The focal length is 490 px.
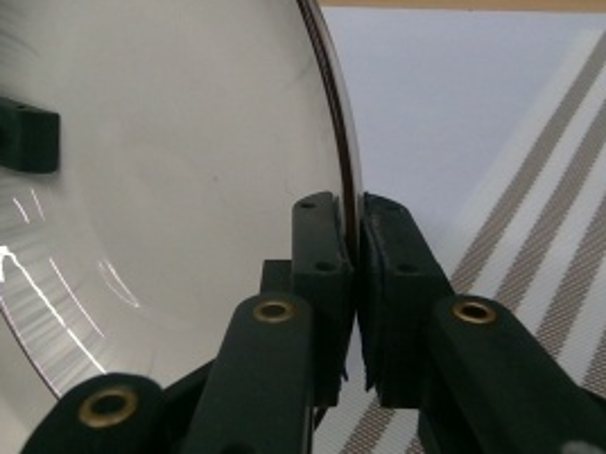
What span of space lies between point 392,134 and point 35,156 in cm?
22.4

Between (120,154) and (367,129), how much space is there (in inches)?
8.24

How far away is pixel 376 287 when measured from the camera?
3.19 inches

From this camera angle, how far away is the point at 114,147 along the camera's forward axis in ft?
0.57

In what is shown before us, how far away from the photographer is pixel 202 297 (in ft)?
0.53

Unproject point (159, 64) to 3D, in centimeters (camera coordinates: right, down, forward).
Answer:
(-4.4, -4.9, 14.9)

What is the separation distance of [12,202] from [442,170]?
0.736 ft

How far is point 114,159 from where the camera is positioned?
17.5 centimetres

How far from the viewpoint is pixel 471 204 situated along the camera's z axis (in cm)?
27.0

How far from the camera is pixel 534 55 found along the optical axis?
346mm

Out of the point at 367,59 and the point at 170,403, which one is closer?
the point at 170,403

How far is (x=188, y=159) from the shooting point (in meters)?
0.15

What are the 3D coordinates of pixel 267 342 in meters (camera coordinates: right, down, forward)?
(-0.005, 0.015, 0.064)

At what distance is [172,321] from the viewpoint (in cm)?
16.9

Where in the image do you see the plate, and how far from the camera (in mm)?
(168, 156), 162 mm

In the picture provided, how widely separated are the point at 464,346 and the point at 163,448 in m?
0.04

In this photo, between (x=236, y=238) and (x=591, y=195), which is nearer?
(x=236, y=238)

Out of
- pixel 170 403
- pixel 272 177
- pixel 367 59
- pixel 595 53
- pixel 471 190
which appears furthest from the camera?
pixel 367 59
